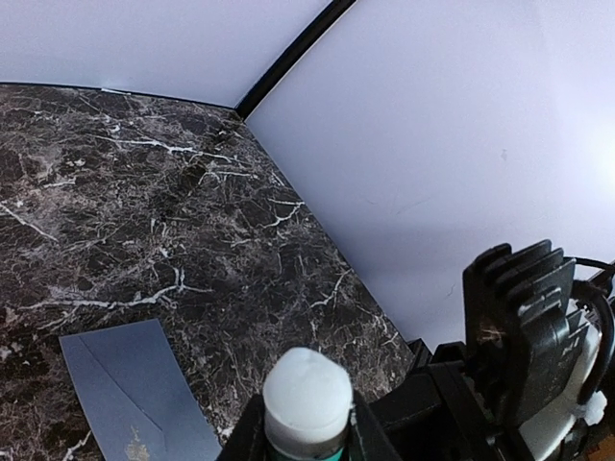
<question>How far does pixel (442, 60) lie from the point of view of this shot (meters)? Answer in a sentence.</question>
<answer>From the viewpoint of this photo, pixel (442, 60) is 0.584 m away.</answer>
<question>How far does pixel (408, 191) lie from the point of view of this shot (meters)? Answer in a sentence.</question>
<answer>From the viewpoint of this photo, pixel (408, 191) is 0.674 m away.</answer>
<question>How far does pixel (481, 279) lie from the point of view of this shot (meters)? Answer in a sentence.</question>
<answer>From the viewpoint of this photo, pixel (481, 279) is 0.080 m away.</answer>
<question>How far does pixel (316, 90) lie from the point of view of this shot (meters)? Answer in a sentence.</question>
<answer>From the viewpoint of this photo, pixel (316, 90) is 0.740 m away.</answer>
<question>How far does pixel (442, 255) lie from the point of view of this shot (meters)? Answer in a sentence.</question>
<answer>From the viewpoint of this photo, pixel (442, 255) is 0.659 m away.</answer>
<question>How far does pixel (148, 312) lie from the point of view of this shot (meters)? Answer in a sentence.</question>
<answer>From the viewpoint of this photo, pixel (148, 312) is 0.312 m away.</answer>
